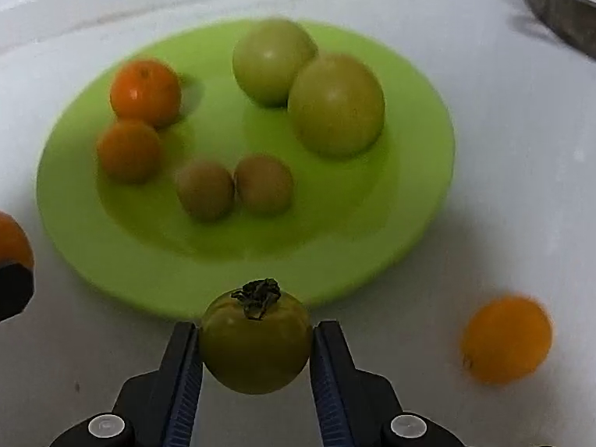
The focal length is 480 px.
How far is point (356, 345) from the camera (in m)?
0.187
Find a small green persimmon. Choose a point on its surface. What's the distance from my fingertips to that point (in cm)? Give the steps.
Where the fingertips would meet: pixel (260, 336), depth ≈ 12.9 cm
Small green persimmon: pixel (255, 337), depth ≈ 10.3 cm
Forward = object depth - fingertip depth = 10.3 - 12.9 = -2.6 cm
Right of the fingertips ≈ -0.1 cm
Down from the fingertips ≈ -0.7 cm
Total distance = sqrt(forward^2 + right^2 + down^2) = sqrt((-2.6)^2 + (-0.1)^2 + (-0.7)^2) = 2.7 cm
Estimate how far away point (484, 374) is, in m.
0.157
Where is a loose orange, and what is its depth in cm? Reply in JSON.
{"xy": [507, 338], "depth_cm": 15.2}
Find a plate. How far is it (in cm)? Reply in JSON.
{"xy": [421, 154], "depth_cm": 22.7}
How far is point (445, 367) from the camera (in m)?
0.175
